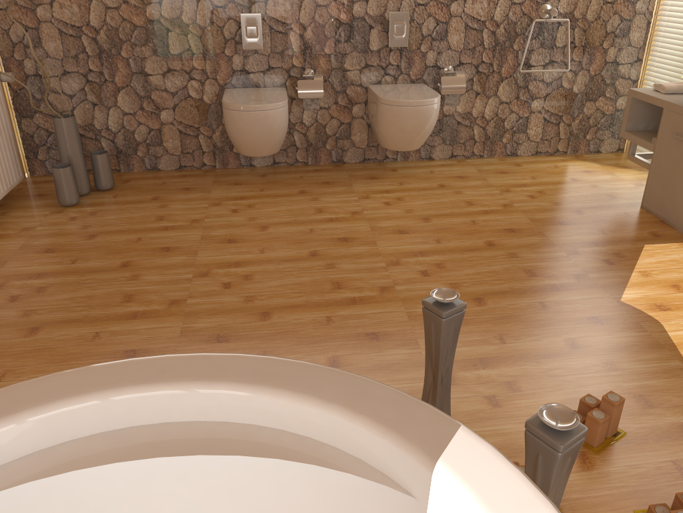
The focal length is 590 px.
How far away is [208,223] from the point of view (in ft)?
9.93

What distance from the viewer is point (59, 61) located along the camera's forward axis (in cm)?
343

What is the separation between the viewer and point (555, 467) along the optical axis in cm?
102

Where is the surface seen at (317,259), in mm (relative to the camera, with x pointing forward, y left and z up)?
(2650, 109, -13)

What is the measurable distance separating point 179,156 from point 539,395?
9.04 ft

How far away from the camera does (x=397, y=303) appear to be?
2302 mm

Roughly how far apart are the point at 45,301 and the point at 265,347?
3.14ft

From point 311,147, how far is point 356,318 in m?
1.90

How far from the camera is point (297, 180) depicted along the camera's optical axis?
3627 millimetres

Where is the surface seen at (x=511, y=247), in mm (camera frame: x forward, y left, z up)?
(2757, -794, 42)

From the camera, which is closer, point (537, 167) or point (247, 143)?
point (247, 143)

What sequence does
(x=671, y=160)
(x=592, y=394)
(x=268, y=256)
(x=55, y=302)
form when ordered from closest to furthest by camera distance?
(x=592, y=394), (x=55, y=302), (x=268, y=256), (x=671, y=160)

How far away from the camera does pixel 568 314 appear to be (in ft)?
7.29

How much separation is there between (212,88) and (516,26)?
1.91 metres

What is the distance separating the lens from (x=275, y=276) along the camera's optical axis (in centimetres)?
251

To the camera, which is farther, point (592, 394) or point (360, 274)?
point (360, 274)

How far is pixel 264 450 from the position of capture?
737mm

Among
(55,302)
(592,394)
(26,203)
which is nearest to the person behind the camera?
(592,394)

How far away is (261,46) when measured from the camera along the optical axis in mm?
3519

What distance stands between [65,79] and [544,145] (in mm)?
3070

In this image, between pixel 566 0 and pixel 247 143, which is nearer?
pixel 247 143

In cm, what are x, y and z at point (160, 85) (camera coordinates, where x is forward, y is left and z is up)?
(355, 109, 103)

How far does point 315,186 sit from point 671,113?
1.91 m
